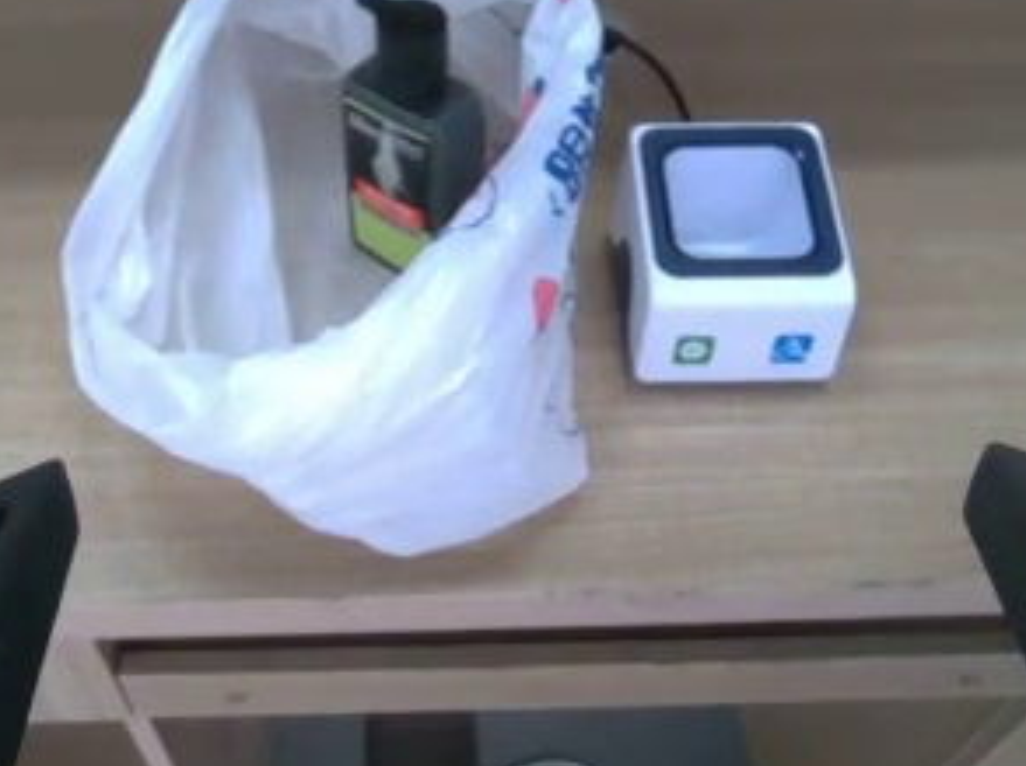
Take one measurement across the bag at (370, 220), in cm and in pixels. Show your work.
Real span ≈ 22.3 cm
Edge pixels: (80, 210), (573, 228)
Span in pixels = √((573 − 80)² + (228 − 210)²) = 493 px
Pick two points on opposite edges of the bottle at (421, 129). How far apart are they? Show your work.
Real span ≈ 6.3 cm
Edge pixels: (344, 129), (481, 129)
Span in pixels = 481 − 344 = 137 px
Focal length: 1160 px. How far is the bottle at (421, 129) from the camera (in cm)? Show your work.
Depth = focal length × real span / span in pixels = 1160 × 6.3 / 137 = 53.3 cm
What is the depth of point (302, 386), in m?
0.424
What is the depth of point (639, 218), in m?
0.523
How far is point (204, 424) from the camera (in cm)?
42.7
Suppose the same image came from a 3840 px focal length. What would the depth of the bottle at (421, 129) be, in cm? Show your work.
Depth = focal length × real span / span in pixels = 3840 × 6.3 / 137 = 176.6 cm
